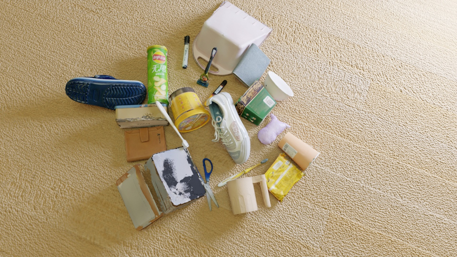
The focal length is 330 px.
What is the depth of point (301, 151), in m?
1.039
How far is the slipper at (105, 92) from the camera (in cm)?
110.0
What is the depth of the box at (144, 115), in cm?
107.7
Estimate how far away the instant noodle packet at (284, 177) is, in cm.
106.4
